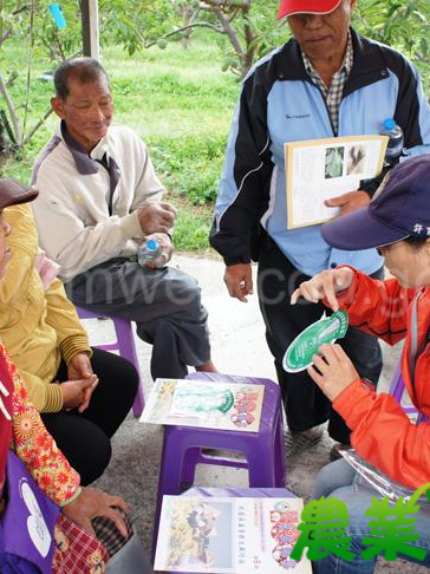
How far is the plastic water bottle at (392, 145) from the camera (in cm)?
247.1
